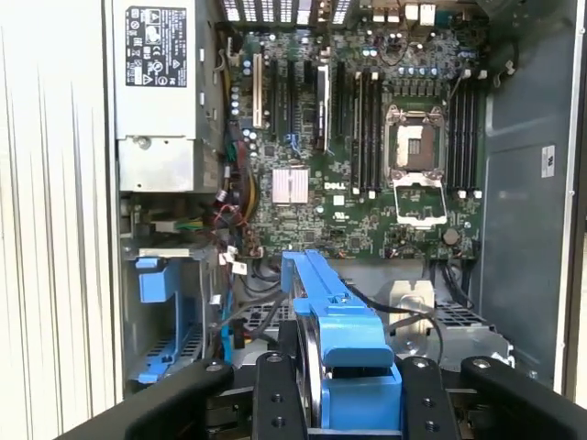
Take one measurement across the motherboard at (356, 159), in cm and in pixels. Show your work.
Actual size ≈ 28.9 cm
Opposite edges: (356, 26), (356, 258)
Size in pixels = 258 - 26 = 232 px
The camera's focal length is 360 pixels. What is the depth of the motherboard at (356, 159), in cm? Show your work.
Depth = focal length * actual size / size in pixels = 360 * 28.9 / 232 = 44.8 cm
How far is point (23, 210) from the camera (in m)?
0.465
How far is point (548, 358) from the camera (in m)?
0.338
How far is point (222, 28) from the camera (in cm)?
38.2
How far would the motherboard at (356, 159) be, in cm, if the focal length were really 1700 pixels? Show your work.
Depth = focal length * actual size / size in pixels = 1700 * 28.9 / 232 = 211.8 cm
